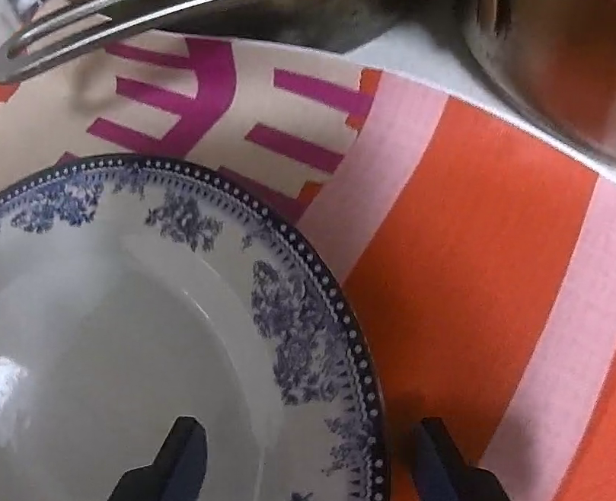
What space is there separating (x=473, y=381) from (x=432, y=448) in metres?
0.032

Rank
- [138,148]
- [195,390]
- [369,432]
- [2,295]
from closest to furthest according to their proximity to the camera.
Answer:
[369,432], [195,390], [2,295], [138,148]

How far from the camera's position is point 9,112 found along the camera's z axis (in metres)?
0.212

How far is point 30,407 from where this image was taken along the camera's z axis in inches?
5.33

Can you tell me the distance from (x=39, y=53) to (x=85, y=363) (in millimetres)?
102

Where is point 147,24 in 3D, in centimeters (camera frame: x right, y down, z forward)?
(-4.6, -6.7, 12.0)

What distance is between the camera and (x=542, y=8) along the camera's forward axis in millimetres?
118

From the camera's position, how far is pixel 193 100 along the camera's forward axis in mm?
192

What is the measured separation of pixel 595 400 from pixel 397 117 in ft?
0.379

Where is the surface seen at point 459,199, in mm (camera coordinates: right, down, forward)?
(50, -18, 149)

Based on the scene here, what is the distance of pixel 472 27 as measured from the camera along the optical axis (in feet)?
0.515

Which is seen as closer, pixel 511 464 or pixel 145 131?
pixel 511 464

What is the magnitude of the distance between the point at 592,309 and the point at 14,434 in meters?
0.196

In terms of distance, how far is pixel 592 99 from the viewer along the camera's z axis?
0.132 metres

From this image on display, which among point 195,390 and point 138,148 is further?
point 138,148

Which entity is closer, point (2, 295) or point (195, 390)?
point (195, 390)

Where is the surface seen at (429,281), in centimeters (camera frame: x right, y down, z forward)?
(3.6, 0.9, 13.9)

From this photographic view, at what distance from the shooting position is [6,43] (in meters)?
0.124

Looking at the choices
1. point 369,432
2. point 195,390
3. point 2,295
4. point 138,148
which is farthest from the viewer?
point 138,148

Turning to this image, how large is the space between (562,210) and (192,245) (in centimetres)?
12.3

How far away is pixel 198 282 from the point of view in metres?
0.143

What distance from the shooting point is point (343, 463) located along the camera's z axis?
4.24 inches

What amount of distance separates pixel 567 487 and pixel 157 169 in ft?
0.545
